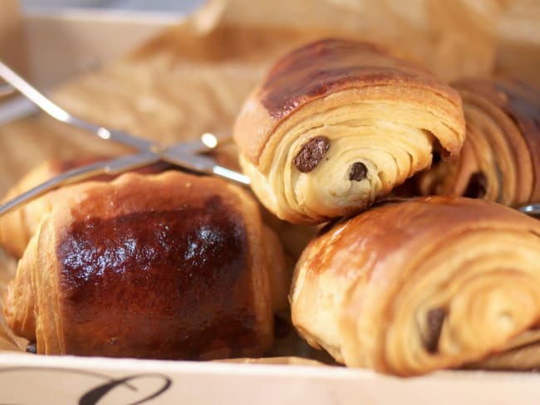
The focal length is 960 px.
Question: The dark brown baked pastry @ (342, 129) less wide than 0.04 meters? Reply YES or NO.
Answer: NO.

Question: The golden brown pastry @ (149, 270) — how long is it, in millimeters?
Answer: Approximately 93 millimeters.

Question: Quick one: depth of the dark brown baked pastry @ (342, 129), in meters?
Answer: Approximately 0.315 meters.

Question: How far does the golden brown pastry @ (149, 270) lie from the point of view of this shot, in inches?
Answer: Approximately 12.9 inches.

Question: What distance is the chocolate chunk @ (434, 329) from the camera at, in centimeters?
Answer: Approximately 28.0 centimeters.

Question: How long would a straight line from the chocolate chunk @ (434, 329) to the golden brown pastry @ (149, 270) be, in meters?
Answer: Approximately 0.102 meters.

